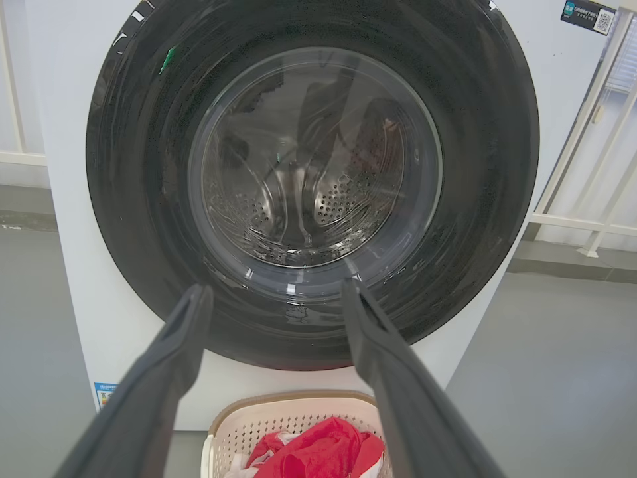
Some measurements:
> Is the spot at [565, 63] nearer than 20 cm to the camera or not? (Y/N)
N
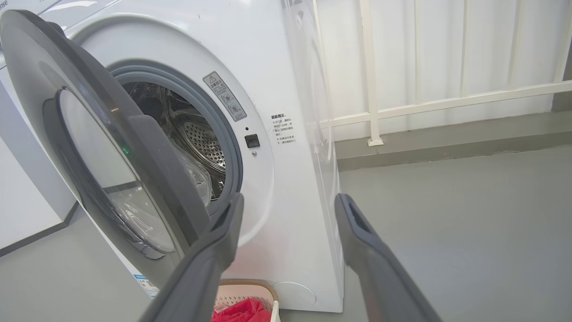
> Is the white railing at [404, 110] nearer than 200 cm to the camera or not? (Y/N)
Y
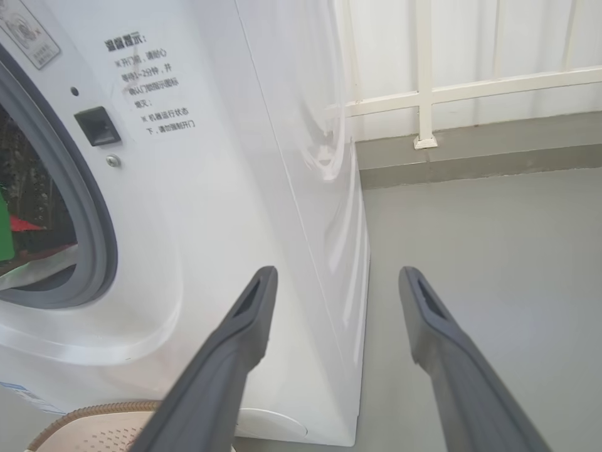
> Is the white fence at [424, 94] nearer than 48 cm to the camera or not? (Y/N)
N
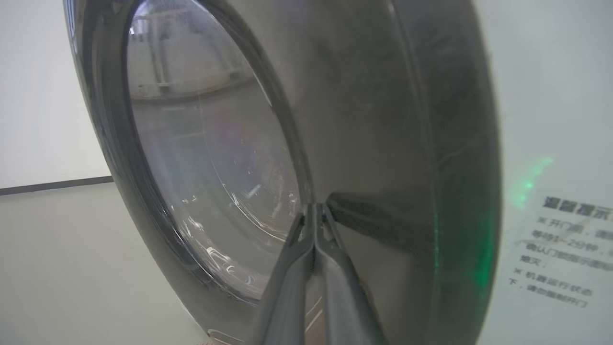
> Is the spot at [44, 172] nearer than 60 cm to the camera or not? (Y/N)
N
